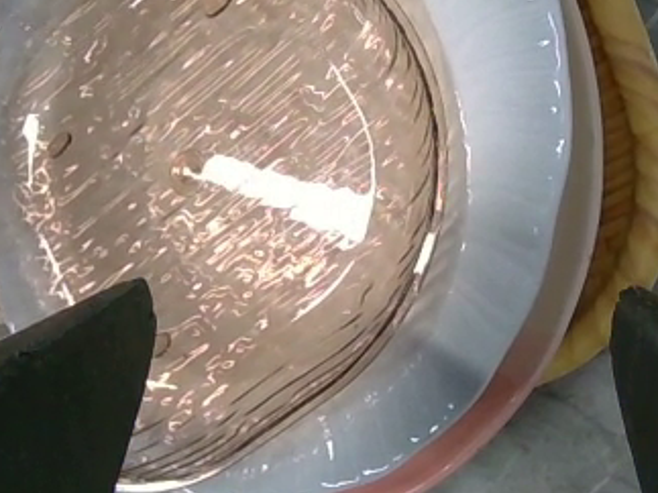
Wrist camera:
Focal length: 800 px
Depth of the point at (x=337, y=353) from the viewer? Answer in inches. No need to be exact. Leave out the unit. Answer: 7
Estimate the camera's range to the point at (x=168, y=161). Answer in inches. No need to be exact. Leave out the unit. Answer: 9
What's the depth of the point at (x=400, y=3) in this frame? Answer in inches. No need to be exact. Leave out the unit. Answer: 7
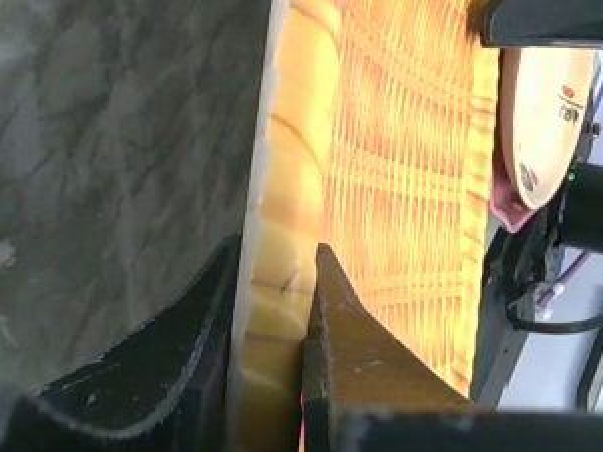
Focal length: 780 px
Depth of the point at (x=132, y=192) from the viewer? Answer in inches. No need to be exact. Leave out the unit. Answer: 8
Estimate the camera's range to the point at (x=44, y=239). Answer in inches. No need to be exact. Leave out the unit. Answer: 7
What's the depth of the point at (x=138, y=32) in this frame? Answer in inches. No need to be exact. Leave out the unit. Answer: 7
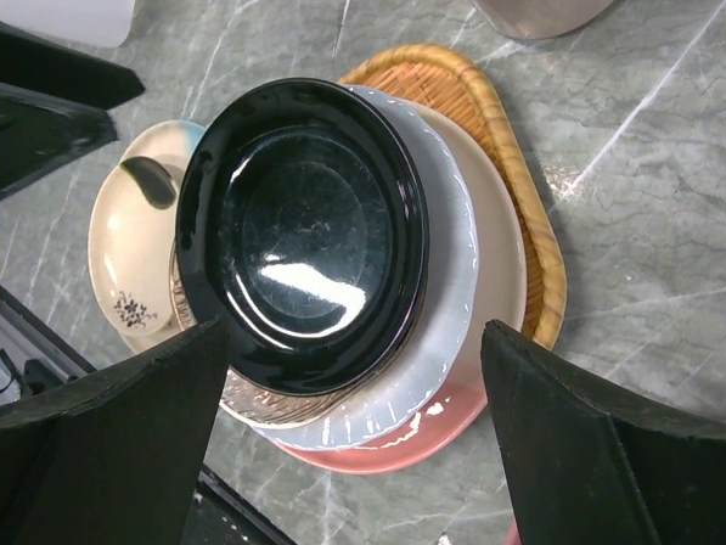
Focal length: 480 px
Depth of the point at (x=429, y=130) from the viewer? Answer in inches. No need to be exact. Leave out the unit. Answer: 8
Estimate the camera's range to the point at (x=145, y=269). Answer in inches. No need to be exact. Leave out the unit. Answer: 17
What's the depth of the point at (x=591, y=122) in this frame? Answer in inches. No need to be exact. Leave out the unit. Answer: 9
